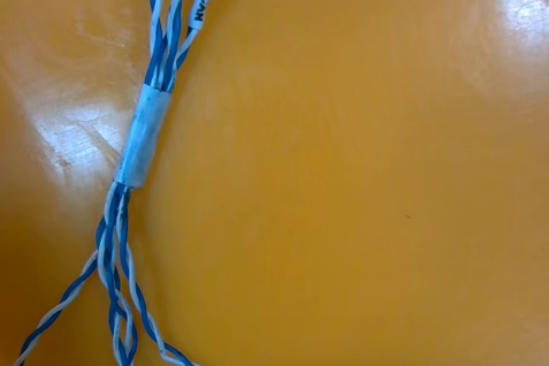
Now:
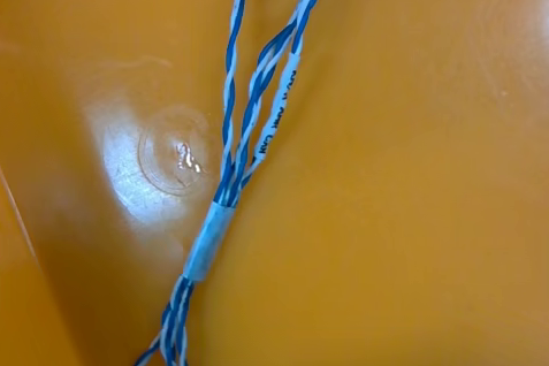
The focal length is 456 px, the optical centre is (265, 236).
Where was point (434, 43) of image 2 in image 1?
out of view
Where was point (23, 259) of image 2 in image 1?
out of view
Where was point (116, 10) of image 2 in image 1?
out of view
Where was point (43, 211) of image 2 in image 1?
out of view
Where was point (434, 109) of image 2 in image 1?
out of view
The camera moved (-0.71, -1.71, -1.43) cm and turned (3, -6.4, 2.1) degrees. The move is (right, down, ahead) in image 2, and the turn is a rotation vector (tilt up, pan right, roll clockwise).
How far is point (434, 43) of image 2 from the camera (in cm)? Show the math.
In image 1: out of view, so can't triangulate
Estimated depth ≈ 9.6 cm
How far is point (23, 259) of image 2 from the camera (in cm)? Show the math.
In image 1: out of view, so can't triangulate
Estimated depth ≈ 11.9 cm
